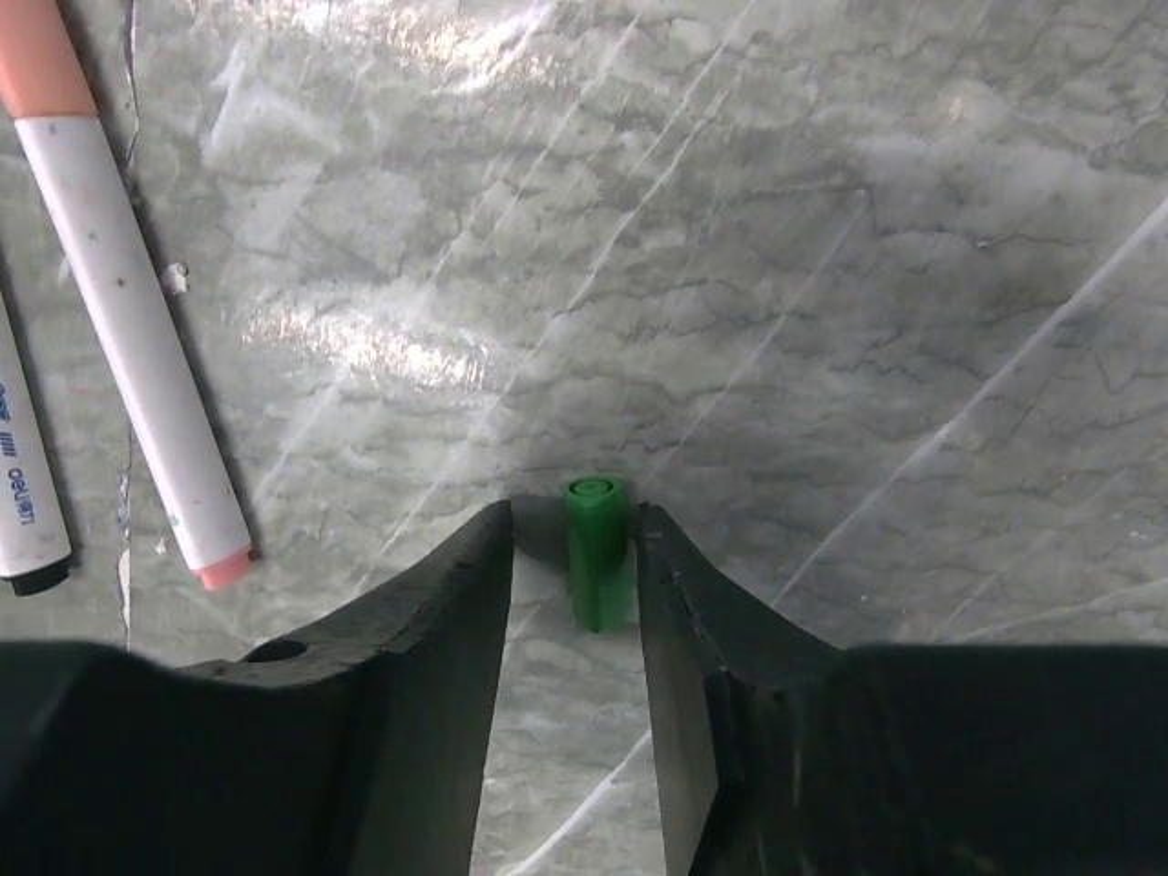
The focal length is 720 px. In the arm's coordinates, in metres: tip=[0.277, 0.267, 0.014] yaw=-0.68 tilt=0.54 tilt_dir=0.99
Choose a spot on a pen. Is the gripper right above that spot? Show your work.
Pen: at (46, 95)
Spot straight below the gripper: (571, 523)
Offset right in the picture ≈ -0.086 m
Offset up in the picture ≈ 0.081 m
Picture right, in the arm's axes = (cos(yaw), sin(yaw)) = (cos(-0.68), sin(-0.68)) = (0.778, -0.629)
Picture up, in the arm's axes = (-sin(yaw), cos(yaw)) = (0.629, 0.778)
Move = offset right × picture right + offset up × picture up = -0.086 × (0.778, -0.629) + 0.081 × (0.629, 0.778) = (-0.016, 0.117) m
Target = tip + move = (0.277, 0.267) + (-0.016, 0.117) = (0.261, 0.384) m
Distance to move = √((-0.016)² + 0.117²) = 0.118 m
Lined up (within 0.02 m)? 0.118 ≥ 0.02, so no
